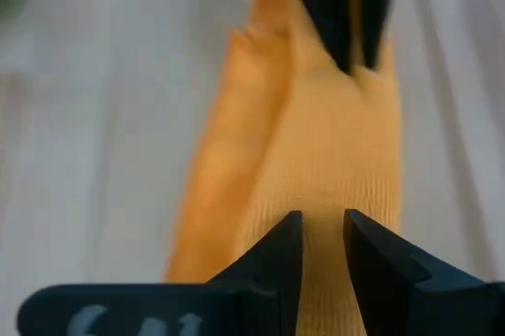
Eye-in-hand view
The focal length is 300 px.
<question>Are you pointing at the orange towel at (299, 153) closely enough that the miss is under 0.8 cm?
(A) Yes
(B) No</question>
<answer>B</answer>
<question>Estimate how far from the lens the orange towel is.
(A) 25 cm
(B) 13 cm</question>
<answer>B</answer>
